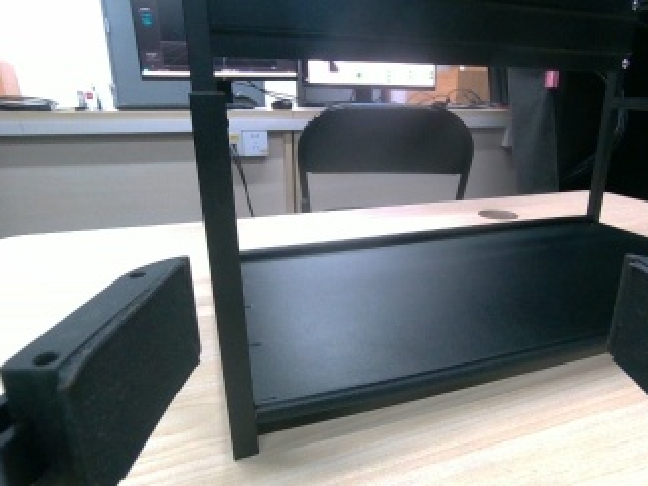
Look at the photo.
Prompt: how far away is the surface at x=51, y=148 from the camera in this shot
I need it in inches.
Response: 53.9 in

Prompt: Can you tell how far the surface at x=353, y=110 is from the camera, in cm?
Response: 106.8 cm

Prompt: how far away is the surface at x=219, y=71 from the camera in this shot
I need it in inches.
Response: 69.6 in

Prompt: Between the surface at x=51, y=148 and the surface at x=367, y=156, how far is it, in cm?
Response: 94.7 cm

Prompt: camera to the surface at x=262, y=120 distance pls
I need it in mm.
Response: 1518 mm

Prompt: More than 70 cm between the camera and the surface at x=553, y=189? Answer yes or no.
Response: yes

